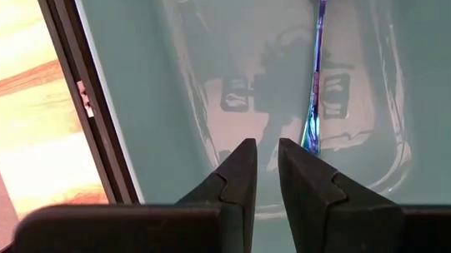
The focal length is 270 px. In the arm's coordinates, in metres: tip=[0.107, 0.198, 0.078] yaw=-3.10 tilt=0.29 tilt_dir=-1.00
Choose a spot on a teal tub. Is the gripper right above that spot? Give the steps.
Teal tub: pixel (182, 78)
Spot straight below the gripper: (275, 120)
Error right in the image: about -0.067 m
Error up in the image: about 0.031 m
Image right, in the arm's axes = (cos(yaw), sin(yaw)) = (cos(-3.10), sin(-3.10)) = (-0.999, -0.042)
Image up, in the arm's axes = (-sin(yaw), cos(yaw)) = (0.042, -0.999)
Move = error right * image right + error up * image up = -0.067 * (-0.999, -0.042) + 0.031 * (0.042, -0.999) = (0.068, -0.028) m
New position = tip + move = (0.107, 0.198) + (0.068, -0.028) = (0.175, 0.170) m
Distance to move = sqrt(0.068^2 + (-0.028)^2) = 0.074 m
Lined up (within 0.02 m)? 0.074 >= 0.02, so no
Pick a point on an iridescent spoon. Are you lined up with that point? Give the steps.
Iridescent spoon: pixel (318, 38)
Spot straight below the gripper: (275, 120)
Error right in the image: about 0.028 m
Error up in the image: about 0.057 m
Image right, in the arm's axes = (cos(yaw), sin(yaw)) = (cos(-3.10), sin(-3.10)) = (-0.999, -0.042)
Image up, in the arm's axes = (-sin(yaw), cos(yaw)) = (0.042, -0.999)
Move = error right * image right + error up * image up = 0.028 * (-0.999, -0.042) + 0.057 * (0.042, -0.999) = (-0.026, -0.058) m
New position = tip + move = (0.107, 0.198) + (-0.026, -0.058) = (0.081, 0.140) m
Distance to move = sqrt((-0.026)^2 + (-0.058)^2) = 0.064 m
Lined up (within 0.02 m)? 0.064 >= 0.02, so no
